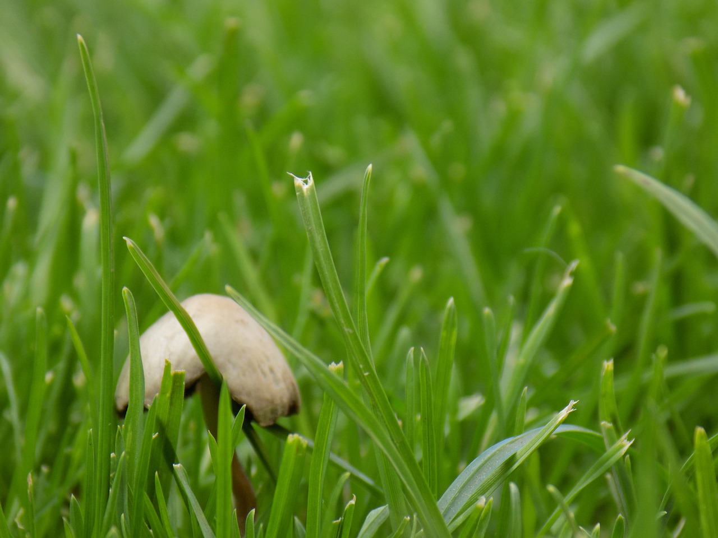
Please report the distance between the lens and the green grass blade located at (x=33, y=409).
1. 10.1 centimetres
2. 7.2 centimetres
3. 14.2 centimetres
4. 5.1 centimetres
3

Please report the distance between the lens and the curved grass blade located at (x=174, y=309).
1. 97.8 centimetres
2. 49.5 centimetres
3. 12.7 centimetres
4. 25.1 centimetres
3

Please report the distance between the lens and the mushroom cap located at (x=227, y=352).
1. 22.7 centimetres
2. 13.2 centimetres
2

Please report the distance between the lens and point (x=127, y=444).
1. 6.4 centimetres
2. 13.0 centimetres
2

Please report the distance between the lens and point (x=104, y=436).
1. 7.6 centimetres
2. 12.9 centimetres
2

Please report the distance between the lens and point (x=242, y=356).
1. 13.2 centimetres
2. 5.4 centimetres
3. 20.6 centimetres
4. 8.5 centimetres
1

